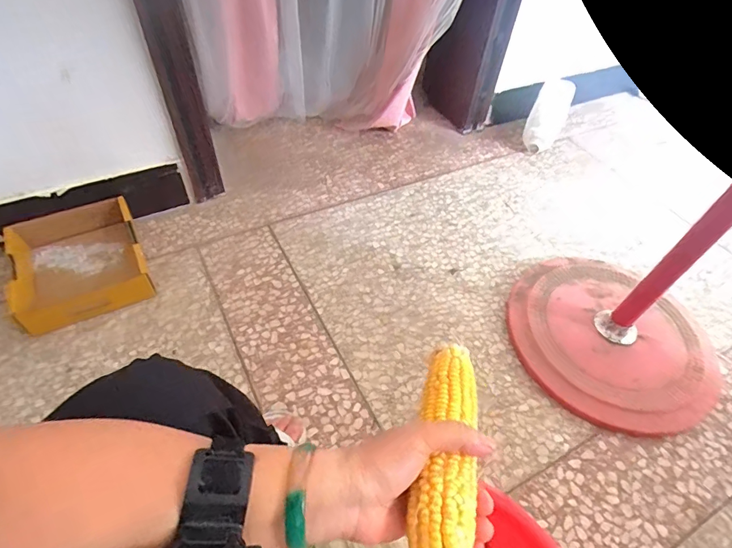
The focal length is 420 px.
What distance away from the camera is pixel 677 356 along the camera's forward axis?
818 millimetres

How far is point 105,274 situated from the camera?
0.910m

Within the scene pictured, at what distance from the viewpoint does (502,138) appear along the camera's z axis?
51.16 inches

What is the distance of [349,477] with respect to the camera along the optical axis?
26.5 cm

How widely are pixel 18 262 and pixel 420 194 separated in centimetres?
91.3

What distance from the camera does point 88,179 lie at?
0.903 metres

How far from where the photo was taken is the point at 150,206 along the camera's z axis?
3.275 ft

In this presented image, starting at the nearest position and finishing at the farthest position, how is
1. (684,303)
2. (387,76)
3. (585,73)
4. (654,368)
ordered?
(654,368), (684,303), (387,76), (585,73)

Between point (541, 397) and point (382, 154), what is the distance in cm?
77.1

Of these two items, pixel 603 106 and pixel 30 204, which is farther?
pixel 603 106

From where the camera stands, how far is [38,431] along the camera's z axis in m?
0.239

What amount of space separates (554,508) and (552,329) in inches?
12.74

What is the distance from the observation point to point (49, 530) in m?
0.211

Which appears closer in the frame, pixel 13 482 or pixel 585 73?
pixel 13 482

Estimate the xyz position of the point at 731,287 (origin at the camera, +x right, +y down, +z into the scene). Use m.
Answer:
(0.856, 0.033, 0.993)

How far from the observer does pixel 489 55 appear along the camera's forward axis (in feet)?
3.731

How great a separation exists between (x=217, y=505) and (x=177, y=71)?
83.8 centimetres

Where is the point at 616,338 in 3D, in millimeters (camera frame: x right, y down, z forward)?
(495, 127, 836)

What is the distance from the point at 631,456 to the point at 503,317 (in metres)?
0.326

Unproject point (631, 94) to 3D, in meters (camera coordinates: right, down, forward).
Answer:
(0.952, -0.643, 1.518)

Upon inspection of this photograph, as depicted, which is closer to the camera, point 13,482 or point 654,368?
point 13,482

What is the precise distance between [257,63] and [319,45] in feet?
0.549

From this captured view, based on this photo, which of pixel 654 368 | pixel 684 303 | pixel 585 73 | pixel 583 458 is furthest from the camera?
pixel 585 73
